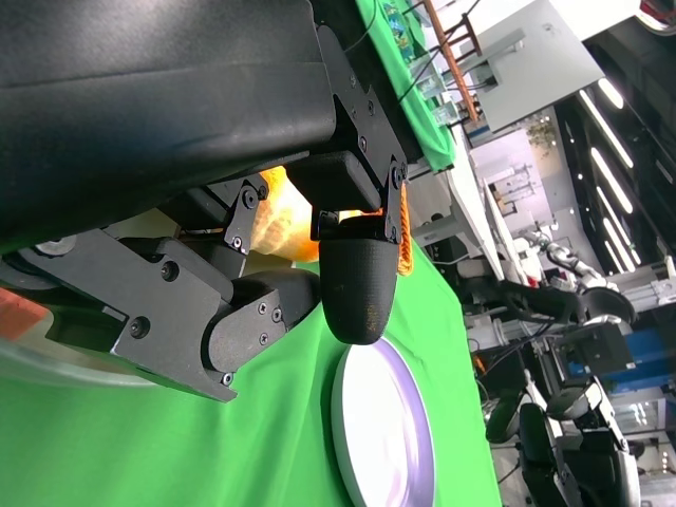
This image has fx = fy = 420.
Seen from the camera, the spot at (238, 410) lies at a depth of 28.7 centimeters.
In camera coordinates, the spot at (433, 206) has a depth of 279.5 centimeters.
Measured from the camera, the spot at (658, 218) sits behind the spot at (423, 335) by 388.4 centimeters.
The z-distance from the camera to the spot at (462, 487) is 59.4 centimeters.
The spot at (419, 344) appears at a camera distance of 64.1 centimeters.
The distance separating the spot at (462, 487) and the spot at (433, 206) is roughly 233.7 centimeters.
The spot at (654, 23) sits 342.3 centimeters from the camera.
